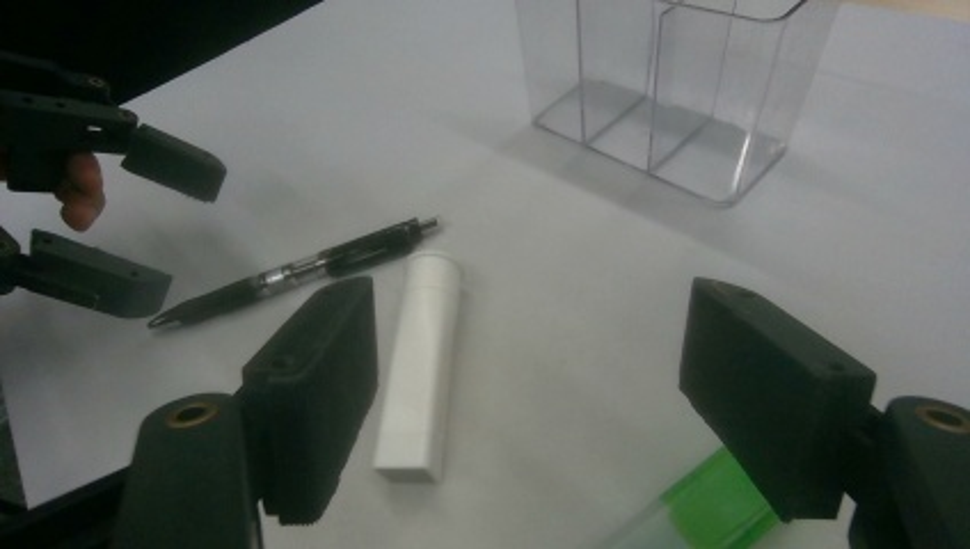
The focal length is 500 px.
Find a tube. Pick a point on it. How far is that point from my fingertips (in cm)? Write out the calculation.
Where the fingertips would meet: at (523, 303), depth ≈ 11.2 cm
Tube: at (417, 357), depth ≈ 18.2 cm
Forward = object depth - fingertip depth = 18.2 - 11.2 = 7.0 cm
Right of the fingertips ≈ -3.3 cm
Down from the fingertips ≈ 2.4 cm
Straight-line distance = √(forward² + right² + down²) = √(7.0² + (-3.3)² + 2.4²) = 8.1 cm
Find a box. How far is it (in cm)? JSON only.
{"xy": [673, 94], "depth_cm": 20.8}
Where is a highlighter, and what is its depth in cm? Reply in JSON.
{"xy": [696, 511], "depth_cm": 14.2}
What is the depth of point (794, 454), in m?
0.070
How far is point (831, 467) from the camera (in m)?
0.068
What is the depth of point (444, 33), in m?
0.392
